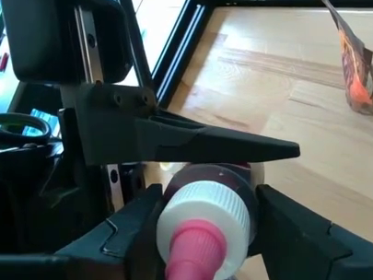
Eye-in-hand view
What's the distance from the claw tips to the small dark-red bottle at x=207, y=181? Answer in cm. About 2.0 centimetres.
